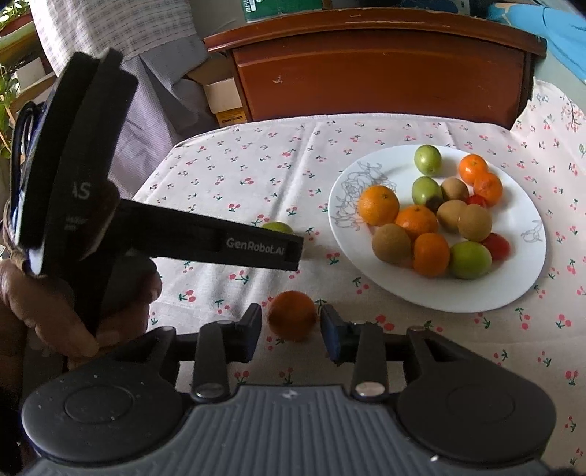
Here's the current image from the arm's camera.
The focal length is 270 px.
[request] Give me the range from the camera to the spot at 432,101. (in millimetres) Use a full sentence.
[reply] In camera coordinates, the spot at 432,101 has a depth of 312 millimetres.
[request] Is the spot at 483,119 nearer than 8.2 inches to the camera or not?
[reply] No.
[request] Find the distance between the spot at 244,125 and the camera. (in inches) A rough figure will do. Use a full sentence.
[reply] The camera is separated from the spot at 244,125 by 16 inches.
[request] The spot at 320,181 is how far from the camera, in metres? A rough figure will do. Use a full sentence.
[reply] The camera is separated from the spot at 320,181 by 0.28 metres.
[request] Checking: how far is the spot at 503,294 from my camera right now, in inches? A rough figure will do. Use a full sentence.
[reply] The camera is separated from the spot at 503,294 by 6 inches.
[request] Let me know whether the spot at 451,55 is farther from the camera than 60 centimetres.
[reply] No.
